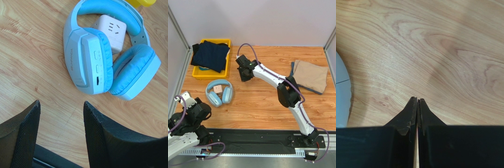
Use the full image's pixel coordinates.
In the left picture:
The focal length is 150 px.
Please tell me the depth of pixel column 11, row 75 as seen from the camera.
10.4 inches
Quick one: depth of the white plug cube at column 110, row 30?
11.4 inches
How far from the camera would you say pixel column 133, row 80 is?
10.3 inches
Measure how far the white plug cube at column 110, row 30 and pixel column 122, row 131 are from each other.
9.5 inches
Is pixel column 37, row 7 out past 8.1 inches from the camera?
yes
Would you say pixel column 122, row 131 or pixel column 26, row 73 is farther from the camera?
pixel column 26, row 73
How far into the scene is pixel column 2, row 12, counting from the camera?
10.5 inches
